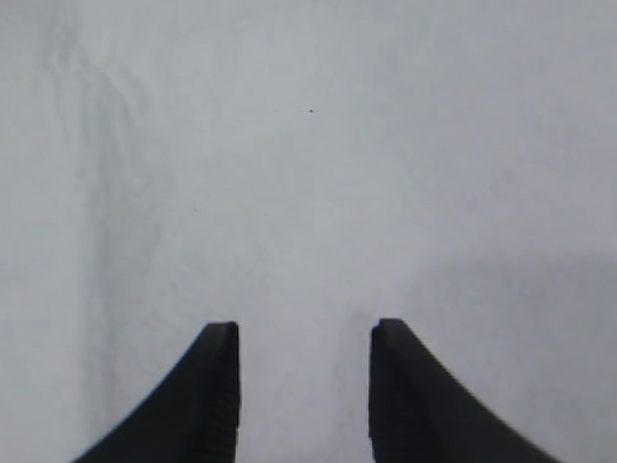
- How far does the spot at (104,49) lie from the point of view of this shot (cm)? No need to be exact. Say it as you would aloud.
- thirty-one centimetres
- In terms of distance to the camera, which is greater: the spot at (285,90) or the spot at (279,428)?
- the spot at (285,90)
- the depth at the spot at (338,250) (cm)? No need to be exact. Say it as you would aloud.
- twenty-three centimetres
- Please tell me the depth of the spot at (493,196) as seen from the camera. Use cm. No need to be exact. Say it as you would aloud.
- twenty-three centimetres
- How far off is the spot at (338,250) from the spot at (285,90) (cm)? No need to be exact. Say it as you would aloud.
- nine centimetres
